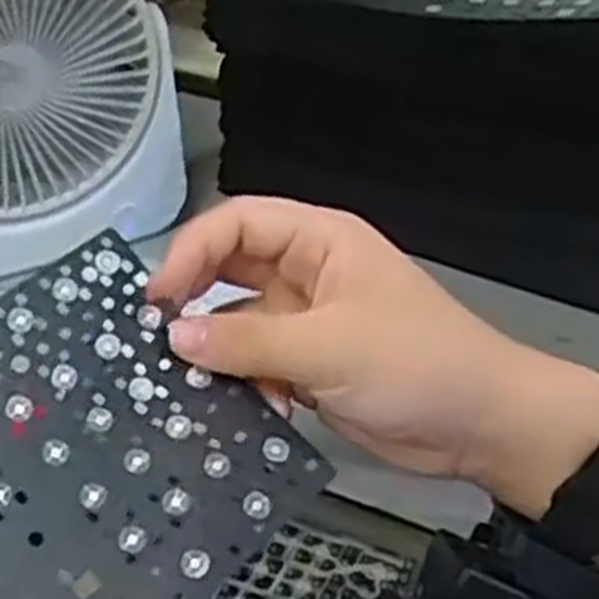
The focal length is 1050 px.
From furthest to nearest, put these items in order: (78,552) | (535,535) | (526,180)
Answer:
1. (526,180)
2. (535,535)
3. (78,552)

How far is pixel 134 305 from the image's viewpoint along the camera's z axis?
0.38 metres

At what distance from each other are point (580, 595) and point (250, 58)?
369 mm

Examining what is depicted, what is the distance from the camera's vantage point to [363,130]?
60.4 cm

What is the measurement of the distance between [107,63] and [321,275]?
0.28 meters

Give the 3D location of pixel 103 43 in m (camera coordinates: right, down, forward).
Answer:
(-0.113, -0.147, 0.595)

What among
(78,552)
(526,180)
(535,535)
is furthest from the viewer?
(526,180)

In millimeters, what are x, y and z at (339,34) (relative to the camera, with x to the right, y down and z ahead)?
(23, -149, 585)

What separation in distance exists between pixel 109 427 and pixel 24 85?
284 millimetres

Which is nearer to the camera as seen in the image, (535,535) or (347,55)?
(535,535)

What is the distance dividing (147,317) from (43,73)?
0.25 meters

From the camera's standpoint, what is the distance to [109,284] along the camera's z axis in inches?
14.76

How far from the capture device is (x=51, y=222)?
632 mm

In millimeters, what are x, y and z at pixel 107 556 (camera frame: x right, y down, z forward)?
(-61, 81, 334)

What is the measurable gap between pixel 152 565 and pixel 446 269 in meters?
0.35

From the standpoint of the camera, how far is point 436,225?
2.028 ft

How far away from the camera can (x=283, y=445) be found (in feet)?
1.20

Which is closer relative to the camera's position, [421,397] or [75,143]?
[421,397]

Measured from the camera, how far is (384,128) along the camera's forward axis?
59.6 centimetres

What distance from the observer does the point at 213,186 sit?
2.340ft

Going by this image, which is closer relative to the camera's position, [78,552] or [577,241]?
[78,552]

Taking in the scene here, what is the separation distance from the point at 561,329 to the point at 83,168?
0.963ft

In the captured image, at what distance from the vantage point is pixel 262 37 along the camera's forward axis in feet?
2.00
